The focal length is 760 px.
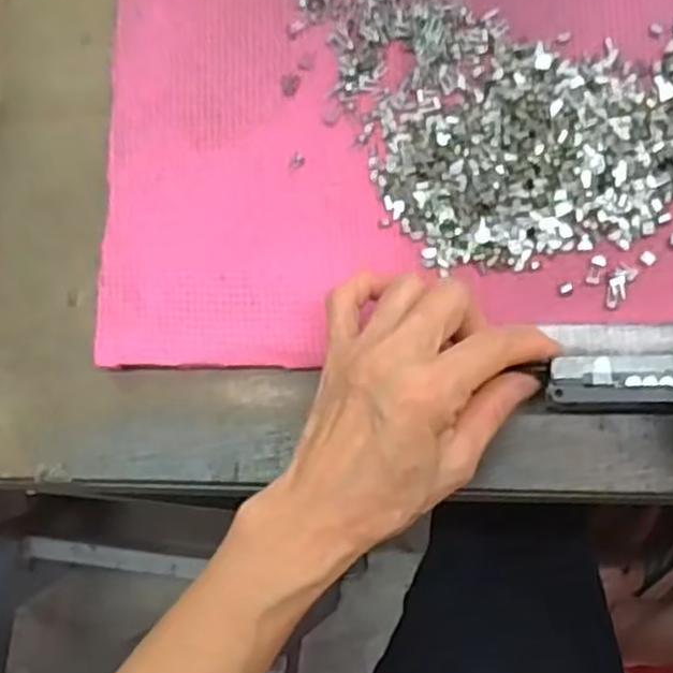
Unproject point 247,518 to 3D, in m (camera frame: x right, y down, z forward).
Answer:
(-0.038, 0.080, 0.325)

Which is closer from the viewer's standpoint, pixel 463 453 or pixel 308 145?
pixel 463 453

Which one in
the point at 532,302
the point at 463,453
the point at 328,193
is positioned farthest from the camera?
the point at 328,193

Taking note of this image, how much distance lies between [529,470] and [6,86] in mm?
354

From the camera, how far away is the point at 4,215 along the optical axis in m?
0.446

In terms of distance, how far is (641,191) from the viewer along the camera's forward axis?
367 millimetres

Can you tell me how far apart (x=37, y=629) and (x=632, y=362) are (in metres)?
1.009

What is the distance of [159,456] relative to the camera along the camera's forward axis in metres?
0.395

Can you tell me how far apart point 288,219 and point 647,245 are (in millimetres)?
175

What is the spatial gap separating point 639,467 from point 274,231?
215 mm

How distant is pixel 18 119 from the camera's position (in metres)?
0.462

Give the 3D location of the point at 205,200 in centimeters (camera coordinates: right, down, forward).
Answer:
(-6.5, -6.5, 41.4)

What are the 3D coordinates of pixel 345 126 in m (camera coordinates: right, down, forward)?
(0.006, -0.101, 0.411)

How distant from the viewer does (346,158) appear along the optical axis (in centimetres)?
40.6

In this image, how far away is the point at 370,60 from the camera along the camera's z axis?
1.357 feet

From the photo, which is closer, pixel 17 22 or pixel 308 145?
pixel 308 145

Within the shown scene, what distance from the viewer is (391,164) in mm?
396

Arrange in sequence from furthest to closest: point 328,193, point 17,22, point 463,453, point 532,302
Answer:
point 17,22
point 328,193
point 532,302
point 463,453

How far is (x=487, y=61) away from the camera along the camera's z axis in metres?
0.401

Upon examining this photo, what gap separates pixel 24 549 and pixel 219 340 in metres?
0.694

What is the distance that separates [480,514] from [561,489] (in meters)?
0.193

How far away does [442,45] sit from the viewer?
0.407 m
